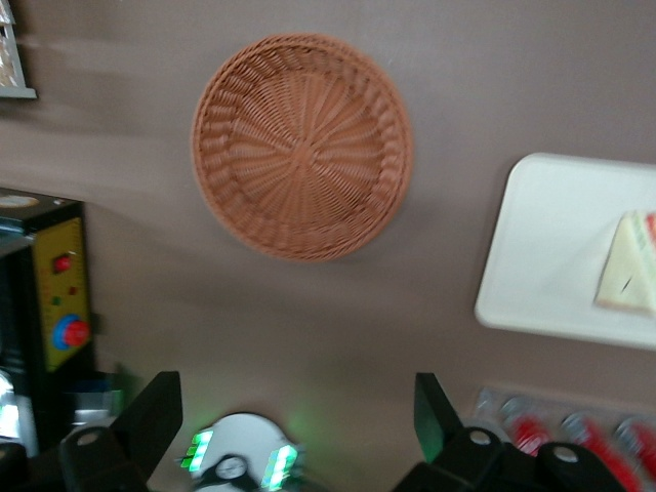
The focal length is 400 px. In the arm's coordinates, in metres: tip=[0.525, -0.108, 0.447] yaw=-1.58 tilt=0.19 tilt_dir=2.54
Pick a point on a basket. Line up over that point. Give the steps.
Basket: at (302, 144)
Spot straight below the gripper: (351, 193)
Error right in the picture ≈ -0.070 m
Error up in the picture ≈ 0.069 m
Picture right, in the arm's axes = (cos(yaw), sin(yaw)) = (cos(-1.58), sin(-1.58)) = (-0.009, -1.000)
Picture up, in the arm's axes = (-sin(yaw), cos(yaw)) = (1.000, -0.009)
Move = error right × picture right + error up × picture up = -0.070 × (-0.009, -1.000) + 0.069 × (1.000, -0.009) = (0.070, 0.069) m
Goal = tip + move = (0.525, -0.108) + (0.070, 0.069) = (0.595, -0.039) m
Distance to move = √(0.070² + 0.069²) = 0.098 m
Lined up before the move (within 0.02 m)? 0.098 ≥ 0.02, so no
